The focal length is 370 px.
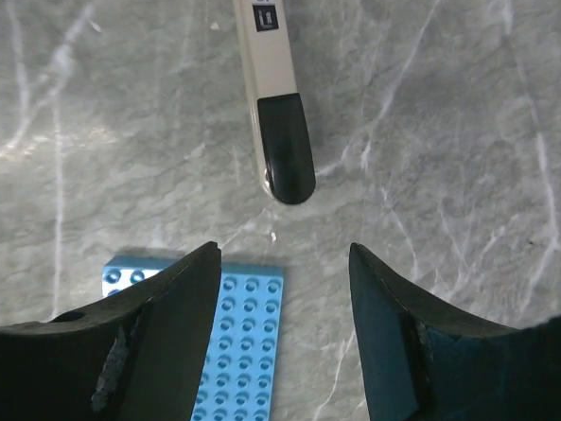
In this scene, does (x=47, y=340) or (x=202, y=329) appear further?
(x=202, y=329)

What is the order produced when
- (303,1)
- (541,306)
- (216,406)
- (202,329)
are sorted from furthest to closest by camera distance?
1. (541,306)
2. (216,406)
3. (303,1)
4. (202,329)

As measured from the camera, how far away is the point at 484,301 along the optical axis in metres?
0.31

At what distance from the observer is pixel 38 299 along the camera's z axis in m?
0.28

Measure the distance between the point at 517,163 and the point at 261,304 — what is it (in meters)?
0.23

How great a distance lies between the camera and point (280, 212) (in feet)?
0.92

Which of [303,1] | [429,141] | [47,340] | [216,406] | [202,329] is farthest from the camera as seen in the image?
[216,406]

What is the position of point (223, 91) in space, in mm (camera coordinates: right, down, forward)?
(-39, -83, 258)

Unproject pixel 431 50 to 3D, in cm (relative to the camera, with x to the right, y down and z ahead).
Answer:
(10.9, -11.5, 26.0)

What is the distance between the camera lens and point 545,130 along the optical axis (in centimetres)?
27.9

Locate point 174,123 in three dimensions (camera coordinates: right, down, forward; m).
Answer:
(-0.074, -0.061, 0.261)

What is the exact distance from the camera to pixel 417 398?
62mm

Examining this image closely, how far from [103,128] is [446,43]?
24.9cm

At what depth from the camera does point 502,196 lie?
0.951 ft

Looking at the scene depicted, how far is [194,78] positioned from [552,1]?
10.39 inches

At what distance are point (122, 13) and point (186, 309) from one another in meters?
0.22

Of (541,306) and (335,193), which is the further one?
(541,306)

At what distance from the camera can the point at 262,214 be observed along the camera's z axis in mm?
280

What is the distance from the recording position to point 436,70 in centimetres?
26.3

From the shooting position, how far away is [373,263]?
114mm

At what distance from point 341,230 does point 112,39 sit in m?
0.21

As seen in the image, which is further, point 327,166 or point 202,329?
point 327,166
